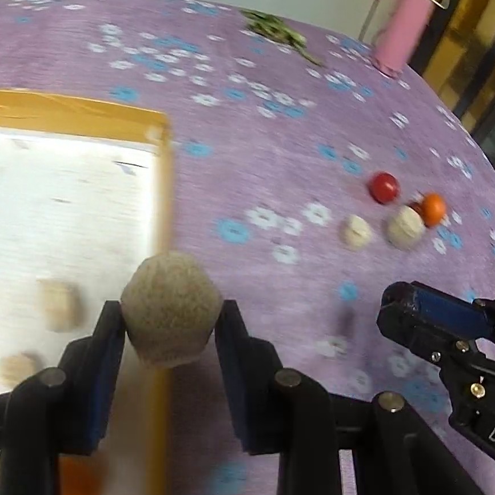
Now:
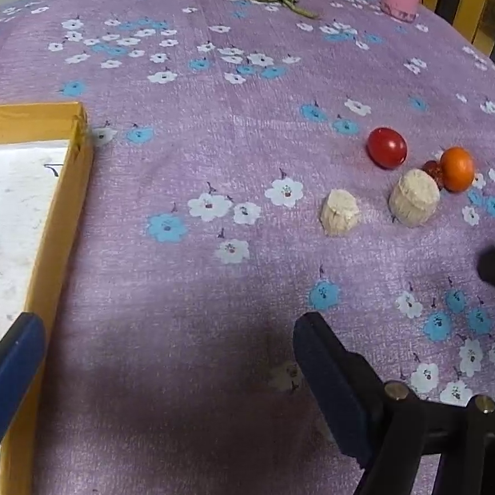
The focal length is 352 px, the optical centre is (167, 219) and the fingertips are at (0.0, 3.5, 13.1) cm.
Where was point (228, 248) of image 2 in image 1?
[282, 251]
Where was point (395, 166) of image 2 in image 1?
[388, 202]
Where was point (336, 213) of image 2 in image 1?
[357, 233]
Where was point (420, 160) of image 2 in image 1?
[405, 200]
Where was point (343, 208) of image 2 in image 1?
[362, 230]
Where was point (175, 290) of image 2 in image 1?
[249, 281]
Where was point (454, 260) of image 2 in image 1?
[430, 277]
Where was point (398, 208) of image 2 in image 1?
[393, 234]
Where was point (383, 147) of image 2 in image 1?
[382, 187]
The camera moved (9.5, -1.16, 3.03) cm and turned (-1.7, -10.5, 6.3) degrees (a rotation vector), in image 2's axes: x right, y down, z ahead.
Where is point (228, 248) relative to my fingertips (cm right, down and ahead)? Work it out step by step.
Match in image 1: (282, 251)
Lens distortion: small
Corrected for the turn = (282, 251) rotated by (1.7, 10.5, -6.3) degrees = (361, 225)
Disparity in x = 361 - 228 = 133 px
Pixels from centre = 361 - 167 = 194 px
Depth = (focal length · move right - pixels from centre · move ahead) / disparity = (352 · 9.5 - 194 · 3.03) / 133 = (3344 - 587.82) / 133 = 2756.18 / 133 = 20.7 cm
Right of the camera = (x - centre x) · depth / focal length = (228 - 167) · 20.7 / 352 = 3.6 cm
Down from the camera = (y - centre y) · depth / focal length = (248 - 219) · 20.7 / 352 = 1.7 cm
From the fingertips = (right, down, depth) - fingertips = (3.6, 1.7, 20.7) - (0.0, 3.5, 13.1) = (3.6, -1.8, 7.6) cm
Between the fingers? no
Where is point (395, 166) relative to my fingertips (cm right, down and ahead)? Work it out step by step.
Match in image 1: (388, 202)
Lens distortion: too large to triangulate
Estimated depth ≈ 21.7 cm
Right of the camera ≈ 16.8 cm
Down from the camera ≈ -3.9 cm
From the fingertips = (right, down, depth) - fingertips = (16.8, -3.9, 21.7) - (0.0, 3.5, 13.1) = (16.8, -7.4, 8.6) cm
Between the fingers? no
